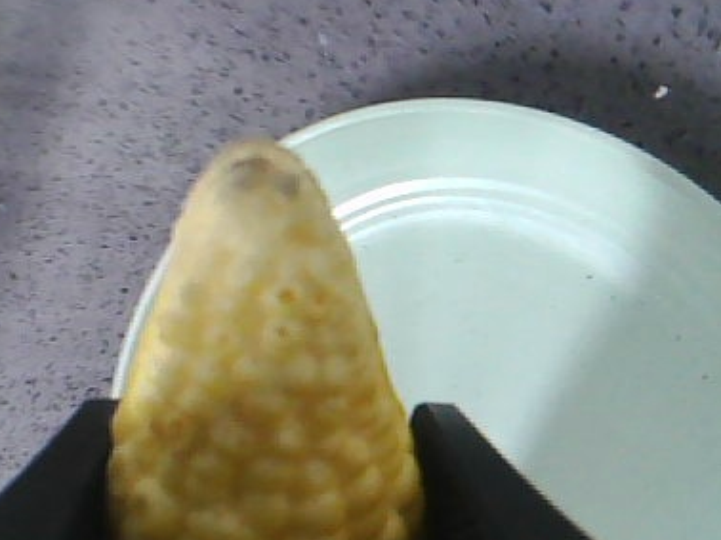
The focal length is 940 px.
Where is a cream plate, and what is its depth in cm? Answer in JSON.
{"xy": [565, 292], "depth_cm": 21.7}
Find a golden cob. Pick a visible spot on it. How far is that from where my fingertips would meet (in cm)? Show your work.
Where the fingertips would meet: at (275, 466), depth ≈ 12.0 cm
Golden cob: at (267, 495), depth ≈ 9.1 cm
Forward = object depth − fingertip depth = 9.1 − 12.0 = -2.9 cm
Right of the fingertips ≈ -0.1 cm
Down from the fingertips ≈ -0.5 cm
Distance = √(forward² + right² + down²) = √((-2.9)² + (-0.1)² + (-0.5)²) = 2.9 cm
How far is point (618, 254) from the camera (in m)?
0.207
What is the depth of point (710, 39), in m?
0.206
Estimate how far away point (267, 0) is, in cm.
28.6
